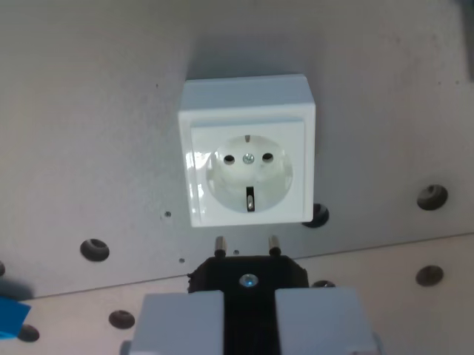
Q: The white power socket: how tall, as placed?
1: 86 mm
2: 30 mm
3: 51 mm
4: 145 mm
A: 3
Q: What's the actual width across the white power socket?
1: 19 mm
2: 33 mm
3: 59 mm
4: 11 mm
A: 3
